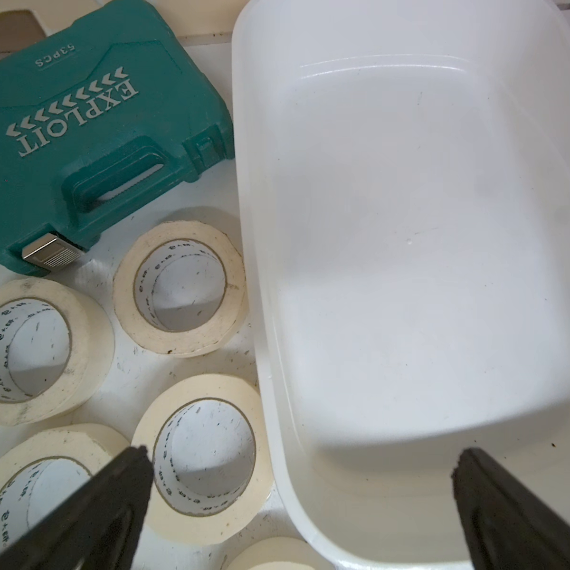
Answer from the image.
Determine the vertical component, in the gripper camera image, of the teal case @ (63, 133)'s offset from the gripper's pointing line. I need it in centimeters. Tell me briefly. About 7.2 cm up.
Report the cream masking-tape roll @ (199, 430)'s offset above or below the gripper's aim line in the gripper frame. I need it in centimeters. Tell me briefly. You'd move 15.1 cm down.
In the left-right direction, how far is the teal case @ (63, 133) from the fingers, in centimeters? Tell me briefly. Something like 22.0 cm to the left.
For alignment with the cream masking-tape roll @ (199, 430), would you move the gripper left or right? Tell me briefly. Confirmed: left.
